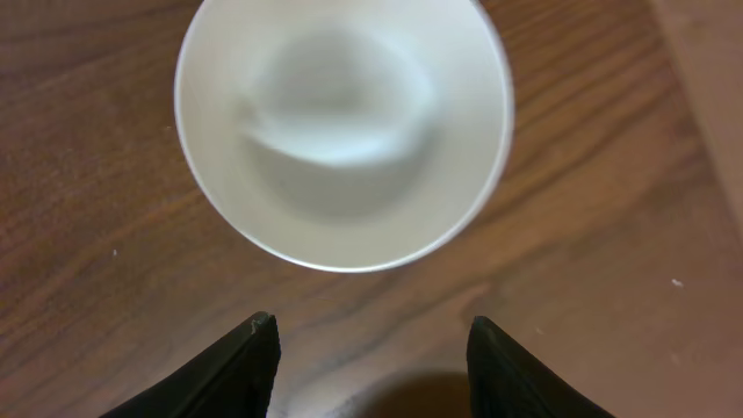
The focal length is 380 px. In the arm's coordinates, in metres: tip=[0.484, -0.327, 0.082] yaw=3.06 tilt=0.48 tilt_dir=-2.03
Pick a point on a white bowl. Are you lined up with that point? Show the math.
White bowl: pixel (344, 94)
Spot straight below the gripper: (334, 281)
Offset right in the picture ≈ 0.003 m
Offset up in the picture ≈ 0.090 m
Picture right, in the arm's axes = (cos(yaw), sin(yaw)) = (cos(3.06), sin(3.06)) = (-0.997, 0.082)
Picture up, in the arm's axes = (-sin(yaw), cos(yaw)) = (-0.082, -0.997)
Move = offset right × picture right + offset up × picture up = 0.003 × (-0.997, 0.082) + 0.090 × (-0.082, -0.997) = (-0.010, -0.089) m
Goal = tip + move = (0.484, -0.327) + (-0.010, -0.089) = (0.474, -0.416) m
Distance to move = √((-0.010)² + (-0.089)²) = 0.090 m
Lined up (within 0.02 m)? 0.090 ≥ 0.02, so no
